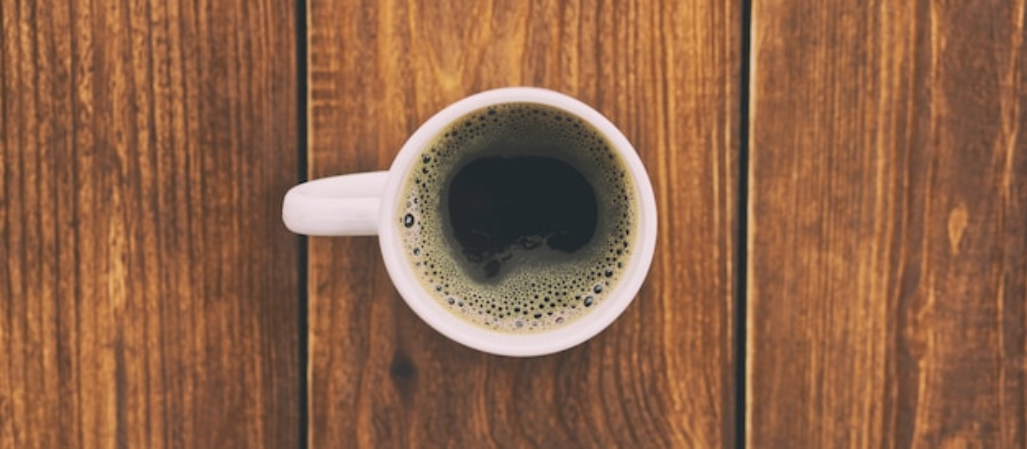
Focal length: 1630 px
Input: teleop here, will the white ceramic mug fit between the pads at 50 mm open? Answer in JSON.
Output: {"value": false}
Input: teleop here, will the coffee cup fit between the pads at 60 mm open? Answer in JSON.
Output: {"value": false}
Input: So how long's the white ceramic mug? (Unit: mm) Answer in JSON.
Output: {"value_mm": 116}
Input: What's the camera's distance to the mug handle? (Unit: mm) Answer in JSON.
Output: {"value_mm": 502}
